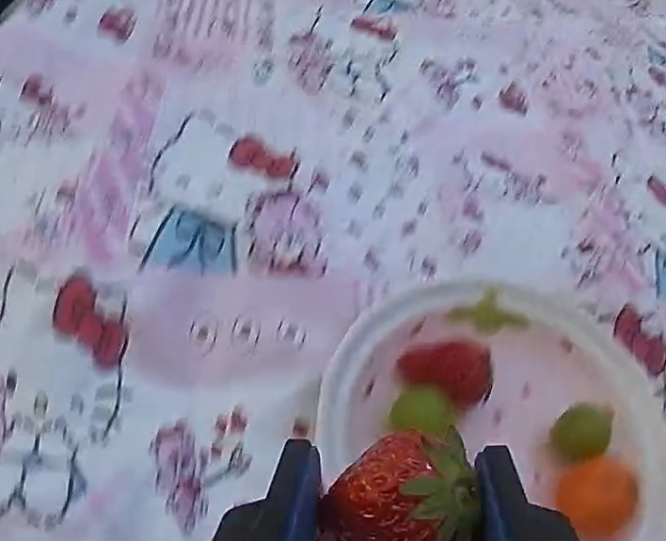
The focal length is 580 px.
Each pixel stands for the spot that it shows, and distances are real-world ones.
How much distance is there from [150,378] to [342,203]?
0.16 m

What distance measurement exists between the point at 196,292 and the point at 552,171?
0.28 meters

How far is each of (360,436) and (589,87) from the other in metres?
0.41

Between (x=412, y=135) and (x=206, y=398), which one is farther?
(x=412, y=135)

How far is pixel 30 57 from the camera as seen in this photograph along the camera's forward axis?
0.33 meters

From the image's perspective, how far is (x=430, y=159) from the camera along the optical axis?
0.40 metres

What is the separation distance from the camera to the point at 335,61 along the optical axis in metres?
0.45

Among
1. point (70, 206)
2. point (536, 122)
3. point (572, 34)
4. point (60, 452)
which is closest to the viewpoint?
point (60, 452)

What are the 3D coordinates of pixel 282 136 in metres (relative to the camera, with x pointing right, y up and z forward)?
(-0.035, 0.090, 0.383)

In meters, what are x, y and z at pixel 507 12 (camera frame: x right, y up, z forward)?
(0.180, 0.282, 0.562)

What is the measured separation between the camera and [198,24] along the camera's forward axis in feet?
1.39

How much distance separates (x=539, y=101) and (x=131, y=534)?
1.471 ft

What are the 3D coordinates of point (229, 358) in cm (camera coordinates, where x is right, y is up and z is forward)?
(-5.2, -4.4, 28.7)

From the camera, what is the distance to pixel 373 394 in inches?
11.35

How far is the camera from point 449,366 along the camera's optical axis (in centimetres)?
28.7

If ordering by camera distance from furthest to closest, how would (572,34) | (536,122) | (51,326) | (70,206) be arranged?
(572,34), (536,122), (70,206), (51,326)

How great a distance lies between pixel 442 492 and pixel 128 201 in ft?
0.87

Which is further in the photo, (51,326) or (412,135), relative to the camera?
(412,135)

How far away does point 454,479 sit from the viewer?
105 millimetres

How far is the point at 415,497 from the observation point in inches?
4.01

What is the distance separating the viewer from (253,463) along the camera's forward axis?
25.7cm

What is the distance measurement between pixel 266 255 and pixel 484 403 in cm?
14.0

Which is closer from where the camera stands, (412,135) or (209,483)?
(209,483)
